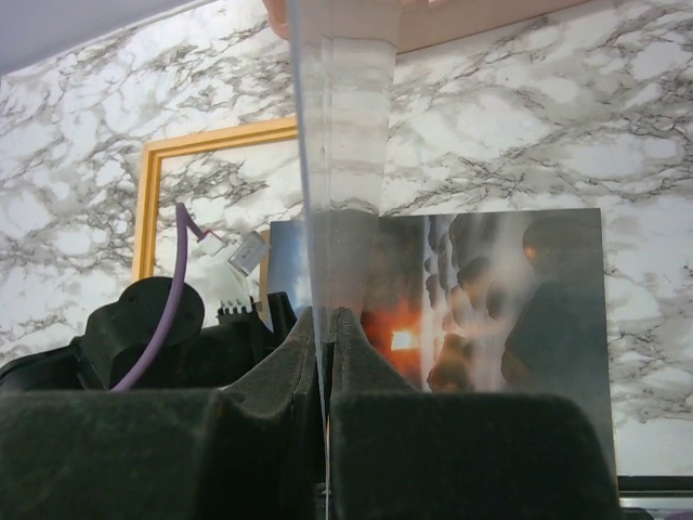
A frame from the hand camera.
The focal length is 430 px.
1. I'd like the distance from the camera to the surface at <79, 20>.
27.7 inches.
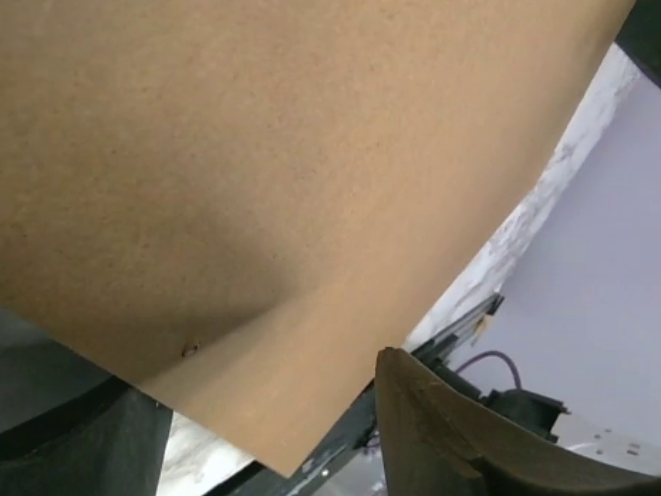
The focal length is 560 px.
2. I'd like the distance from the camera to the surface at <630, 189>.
29.7 inches.
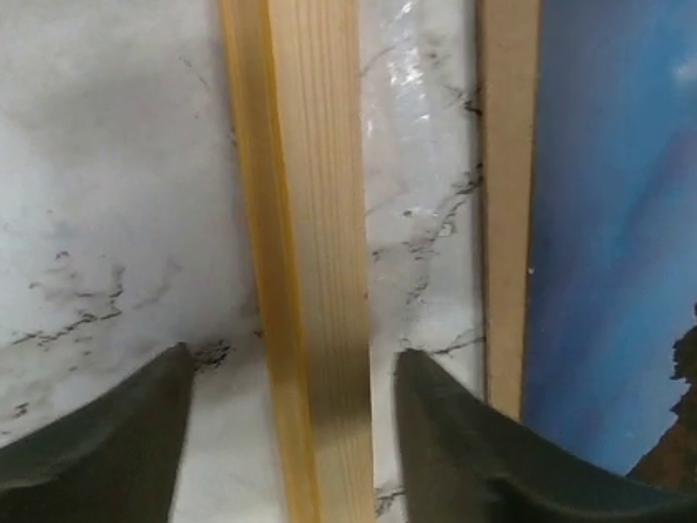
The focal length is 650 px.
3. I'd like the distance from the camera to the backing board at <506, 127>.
5.6 inches.
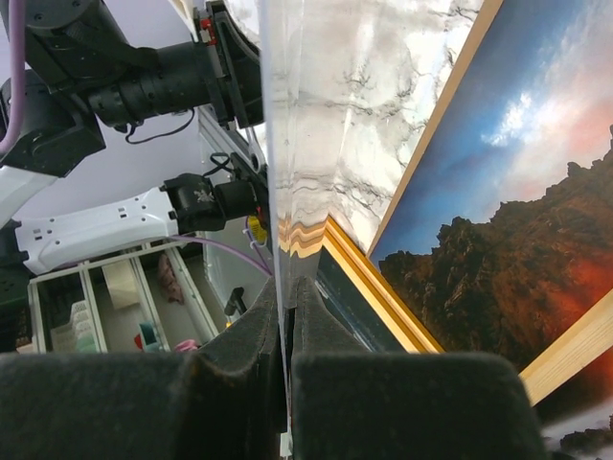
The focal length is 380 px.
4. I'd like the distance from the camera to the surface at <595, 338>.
9.0 inches.
